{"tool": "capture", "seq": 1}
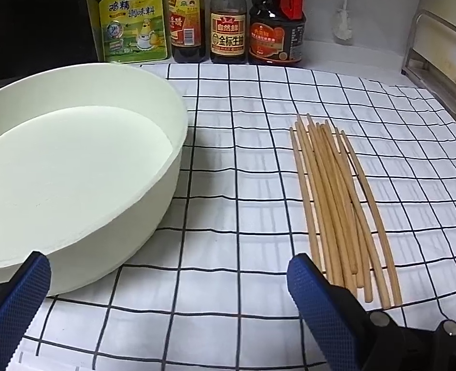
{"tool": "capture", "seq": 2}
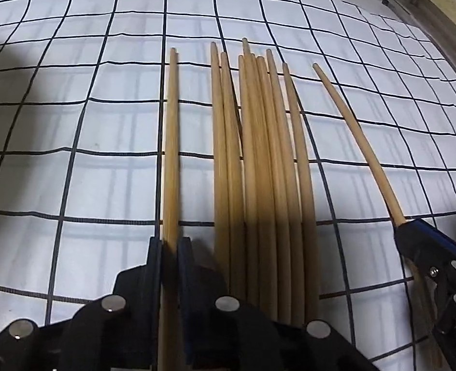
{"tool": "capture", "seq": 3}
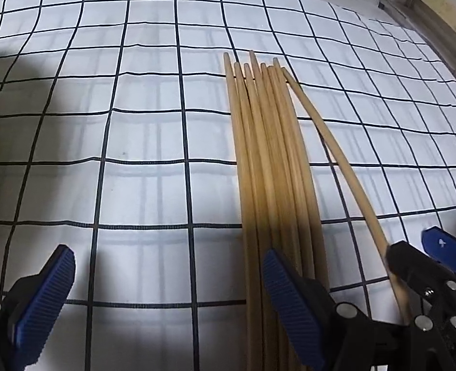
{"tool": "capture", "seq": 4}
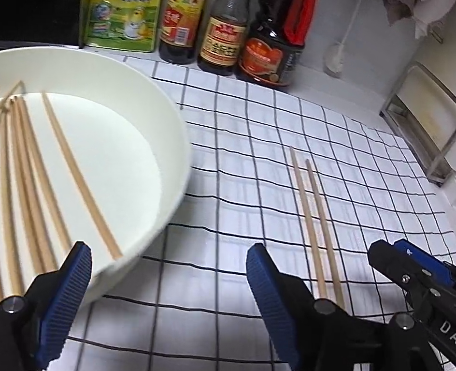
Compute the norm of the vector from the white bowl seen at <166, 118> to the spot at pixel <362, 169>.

32.5cm

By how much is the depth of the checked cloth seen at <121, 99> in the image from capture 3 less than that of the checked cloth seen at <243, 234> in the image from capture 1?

7.2cm

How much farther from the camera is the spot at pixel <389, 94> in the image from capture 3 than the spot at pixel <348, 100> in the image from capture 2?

3.7cm

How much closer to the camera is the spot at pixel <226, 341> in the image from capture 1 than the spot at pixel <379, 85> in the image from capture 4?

42.0cm

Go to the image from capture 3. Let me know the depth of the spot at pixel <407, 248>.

14.0cm

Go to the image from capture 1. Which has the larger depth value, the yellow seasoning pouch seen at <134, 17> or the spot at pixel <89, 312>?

the yellow seasoning pouch seen at <134, 17>

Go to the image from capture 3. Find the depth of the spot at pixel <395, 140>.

21.7cm

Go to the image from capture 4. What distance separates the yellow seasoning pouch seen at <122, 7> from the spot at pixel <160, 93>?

30.6cm

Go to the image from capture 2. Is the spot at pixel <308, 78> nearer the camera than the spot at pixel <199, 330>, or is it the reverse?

the spot at pixel <199, 330>

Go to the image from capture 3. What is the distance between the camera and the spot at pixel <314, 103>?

21.6cm

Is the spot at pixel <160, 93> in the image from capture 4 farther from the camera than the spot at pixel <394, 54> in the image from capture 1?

no

